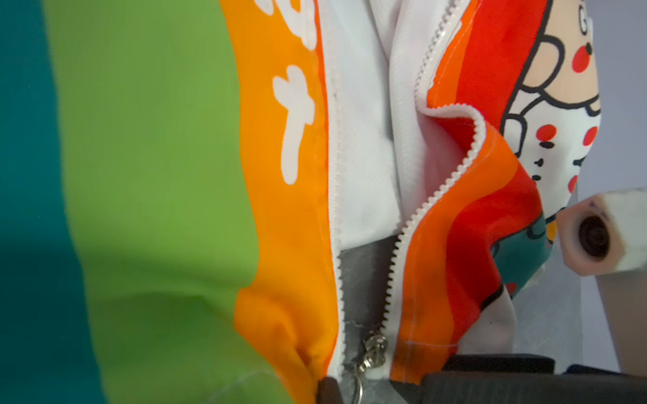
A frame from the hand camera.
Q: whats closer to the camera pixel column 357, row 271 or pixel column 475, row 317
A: pixel column 357, row 271
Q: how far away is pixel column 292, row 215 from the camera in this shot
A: I'd estimate 97 millimetres.
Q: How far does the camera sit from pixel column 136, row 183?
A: I'd estimate 64 millimetres.
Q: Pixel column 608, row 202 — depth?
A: 138 millimetres or so.
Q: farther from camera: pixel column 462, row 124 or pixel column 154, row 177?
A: That's pixel column 462, row 124.
